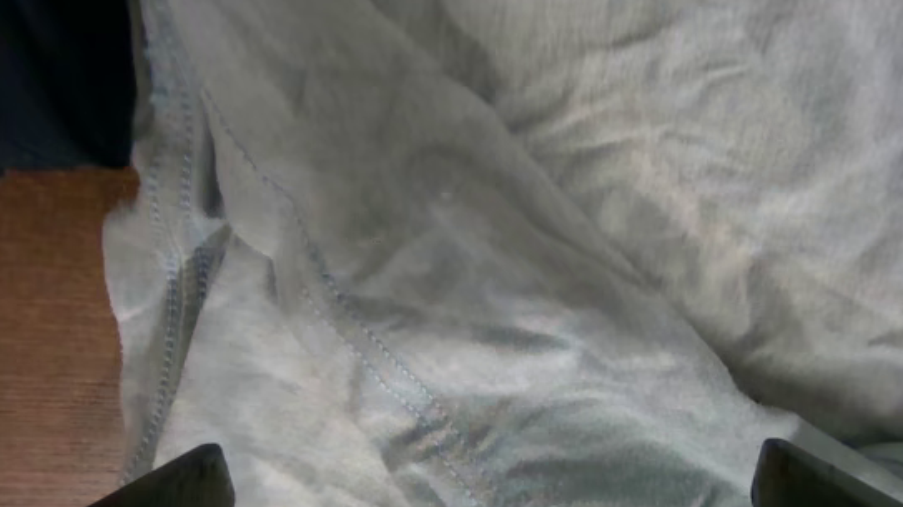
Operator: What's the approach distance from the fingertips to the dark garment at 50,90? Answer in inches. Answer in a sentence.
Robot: Moving straight along its axis, the tool tip reaches the level of the dark garment at 50,90 after 1.4 inches.
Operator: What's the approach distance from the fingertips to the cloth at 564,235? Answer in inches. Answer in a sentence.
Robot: Moving straight along its axis, the tool tip reaches the level of the cloth at 564,235 after 1.8 inches.
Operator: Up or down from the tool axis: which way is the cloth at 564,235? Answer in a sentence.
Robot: For pointing at the cloth at 564,235, the required vertical shift in the tool frame is up.
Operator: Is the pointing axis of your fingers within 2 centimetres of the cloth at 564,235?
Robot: No.
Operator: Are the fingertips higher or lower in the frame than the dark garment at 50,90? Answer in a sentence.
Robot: The fingertips are lower in the frame.
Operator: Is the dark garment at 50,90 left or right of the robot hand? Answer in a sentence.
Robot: From the hand's current position, the dark garment at 50,90 is to the left.
